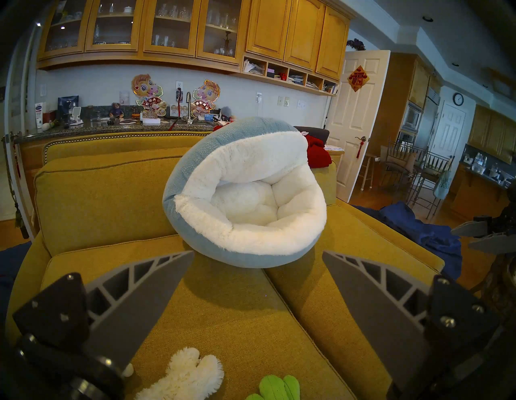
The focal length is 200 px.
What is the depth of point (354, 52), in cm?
224.1
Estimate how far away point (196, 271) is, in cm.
46.8
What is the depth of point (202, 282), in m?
0.444
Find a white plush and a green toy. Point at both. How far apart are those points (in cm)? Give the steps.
White plush: at (253, 197), depth ≈ 63.6 cm
Green toy: at (275, 388), depth ≈ 25.3 cm
Gap across the image ≈ 29.6 cm
Depth gap = 63.6 − 25.3 = 38.3 cm
Distance = √(gap across the image² + depth gap²) = √(29.6² + 38.3²) = 48.4 cm
